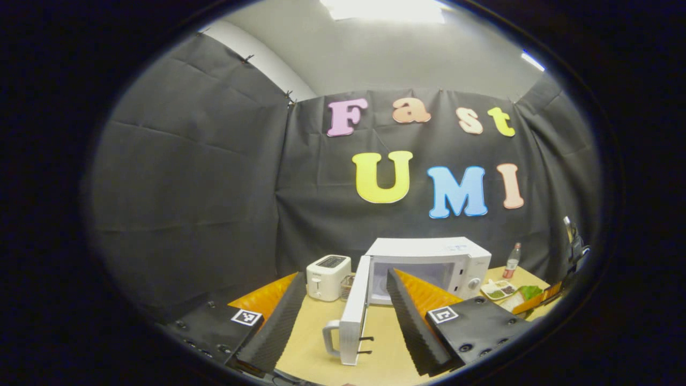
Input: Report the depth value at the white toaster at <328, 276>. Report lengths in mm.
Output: approximately 587 mm
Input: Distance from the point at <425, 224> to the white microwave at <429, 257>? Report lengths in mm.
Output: approximately 440 mm
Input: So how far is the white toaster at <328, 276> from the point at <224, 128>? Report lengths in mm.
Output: approximately 979 mm
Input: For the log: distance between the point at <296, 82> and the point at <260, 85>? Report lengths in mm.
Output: approximately 1752 mm
